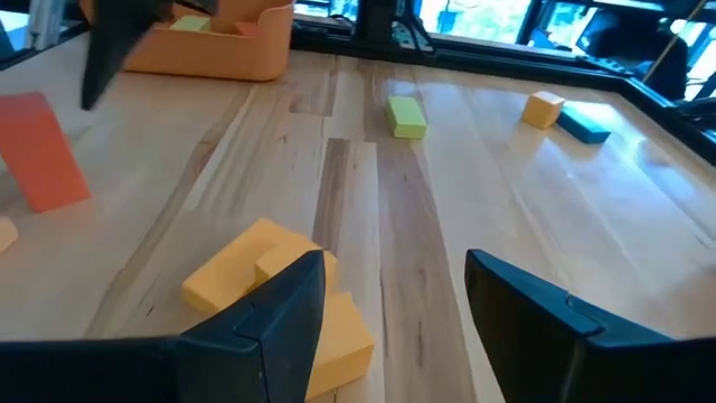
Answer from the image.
[request] Should I tell a person facing the camera to turn to their left from the small blue block at pixel x=583, y=128 to find the green block at pixel x=408, y=124?
[reply] No
[request] If I poke the red block at pixel x=36, y=151 on its left side, will it slide toward the centre of the photo?
[reply] Yes
[request] Which way would a fan aimed from the green block at pixel x=408, y=124 at the red block at pixel x=36, y=151 push the air, left or right as seen by the camera?
[reply] Left
[request] If a printed copy of the photo were rotated by 180 degrees once, where would the small blue block at pixel x=583, y=128 be, right or left?
[reply] Left
[request] Sorting items by how far they are from the camera, closest first, does the red block at pixel x=36, y=151 come after the small blue block at pixel x=583, y=128?
[reply] No
